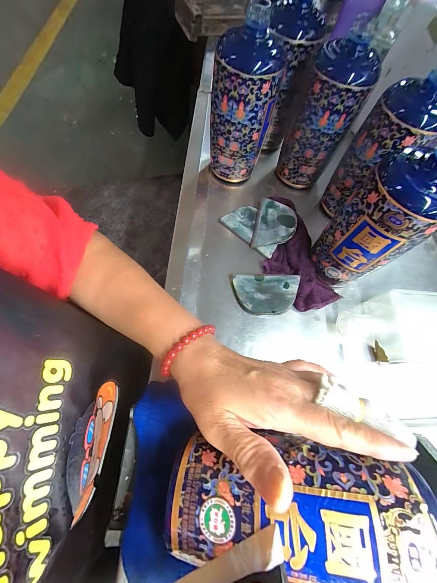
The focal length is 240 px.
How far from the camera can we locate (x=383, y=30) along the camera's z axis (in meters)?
0.453

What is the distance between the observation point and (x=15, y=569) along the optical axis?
131 mm

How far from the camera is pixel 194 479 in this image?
159mm

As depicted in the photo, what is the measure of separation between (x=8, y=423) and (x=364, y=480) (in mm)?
227

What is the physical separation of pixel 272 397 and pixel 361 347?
0.737ft

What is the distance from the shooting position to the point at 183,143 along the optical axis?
1.232 meters

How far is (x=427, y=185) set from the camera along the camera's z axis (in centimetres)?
20.9

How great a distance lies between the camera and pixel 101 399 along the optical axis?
246 millimetres

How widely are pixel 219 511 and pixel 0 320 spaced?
0.620 feet

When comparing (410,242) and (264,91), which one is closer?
(410,242)

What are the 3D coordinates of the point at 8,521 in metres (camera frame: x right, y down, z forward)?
(-0.123, 0.135, 0.139)

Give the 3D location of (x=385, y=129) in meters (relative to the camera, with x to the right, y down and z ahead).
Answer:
(0.188, -0.182, 0.269)

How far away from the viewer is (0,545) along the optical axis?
0.130m

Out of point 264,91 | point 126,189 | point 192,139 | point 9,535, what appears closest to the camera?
point 9,535

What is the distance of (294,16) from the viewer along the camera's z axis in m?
0.308

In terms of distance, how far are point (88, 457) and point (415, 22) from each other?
689 millimetres

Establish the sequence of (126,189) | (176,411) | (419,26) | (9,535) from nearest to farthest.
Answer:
(9,535), (176,411), (419,26), (126,189)

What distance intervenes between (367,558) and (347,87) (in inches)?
16.29

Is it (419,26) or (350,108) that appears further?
(419,26)

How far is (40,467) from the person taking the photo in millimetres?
164

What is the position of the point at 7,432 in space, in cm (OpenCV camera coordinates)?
(-13.5, 9.1, 15.3)

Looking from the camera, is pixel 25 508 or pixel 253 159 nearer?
pixel 25 508

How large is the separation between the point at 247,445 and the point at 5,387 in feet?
0.525
